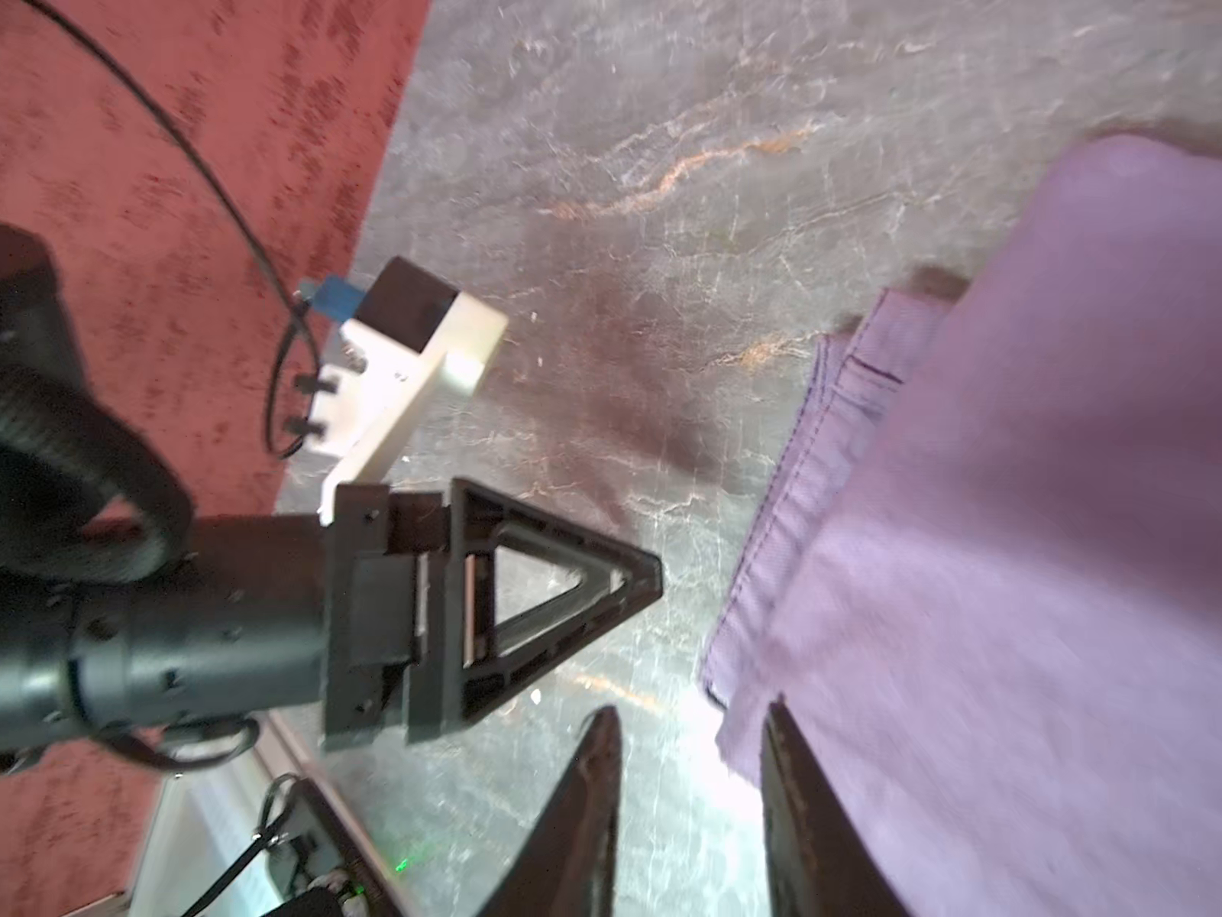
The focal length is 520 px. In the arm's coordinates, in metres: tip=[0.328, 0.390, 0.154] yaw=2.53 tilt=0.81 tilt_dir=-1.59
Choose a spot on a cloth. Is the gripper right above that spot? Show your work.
Cloth: pixel (1092, 644)
Going straight down, the gripper lands at: (831, 654)
Offset right in the image ≈ 0.073 m
Offset up in the image ≈ 0.011 m
Image right, in the arm's axes = (cos(yaw), sin(yaw)) = (cos(2.53), sin(2.53)) = (-0.819, 0.574)
Image up, in the arm's axes = (-sin(yaw), cos(yaw)) = (-0.574, -0.819)
Move = offset right · image right + offset up · image up = 0.073 · (-0.819, 0.574) + 0.011 · (-0.574, -0.819) = (-0.066, 0.033) m
Target = tip + move = (0.328, 0.390) + (-0.066, 0.033) = (0.262, 0.423) m
Length of the move = √((-0.066)² + 0.033²) = 0.074 m
Lined up (within 0.02 m)? 0.074 ≥ 0.02, so no
